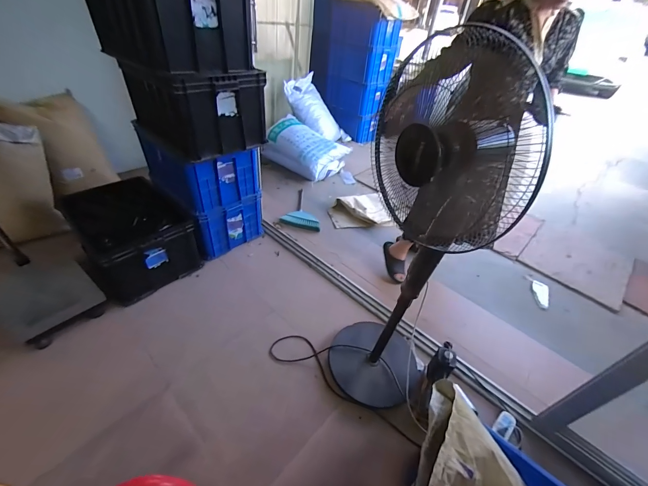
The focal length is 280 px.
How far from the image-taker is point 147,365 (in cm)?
108.4

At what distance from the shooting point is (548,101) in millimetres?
397

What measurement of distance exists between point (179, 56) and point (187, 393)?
120.4 cm

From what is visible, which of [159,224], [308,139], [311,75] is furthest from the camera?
[311,75]

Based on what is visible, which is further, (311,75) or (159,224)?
(311,75)

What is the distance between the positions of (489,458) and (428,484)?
7.32 inches

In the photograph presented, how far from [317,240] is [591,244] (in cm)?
180.9

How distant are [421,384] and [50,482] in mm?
1222

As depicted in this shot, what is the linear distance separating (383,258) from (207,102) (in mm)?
1136

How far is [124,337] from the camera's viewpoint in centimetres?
110.3

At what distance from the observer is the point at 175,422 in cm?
106.9

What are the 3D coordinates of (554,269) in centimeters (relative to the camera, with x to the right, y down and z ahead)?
(139.4, 16.1, 170.5)

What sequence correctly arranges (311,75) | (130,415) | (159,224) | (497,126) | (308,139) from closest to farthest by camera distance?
(497,126), (130,415), (159,224), (308,139), (311,75)

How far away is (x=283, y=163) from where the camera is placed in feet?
7.517

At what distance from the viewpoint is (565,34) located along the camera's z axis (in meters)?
1.007

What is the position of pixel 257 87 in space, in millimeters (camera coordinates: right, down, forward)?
(-268, -621, 1118)

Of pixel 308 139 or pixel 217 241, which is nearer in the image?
pixel 217 241

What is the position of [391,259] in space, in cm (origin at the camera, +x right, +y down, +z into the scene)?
(36.0, 8.8, 150.8)

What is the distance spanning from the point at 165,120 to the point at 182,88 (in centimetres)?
19.5

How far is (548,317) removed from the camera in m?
1.379

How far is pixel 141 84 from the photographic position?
3.371 feet

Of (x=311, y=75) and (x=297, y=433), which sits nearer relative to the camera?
(x=297, y=433)

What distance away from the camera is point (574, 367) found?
1108mm
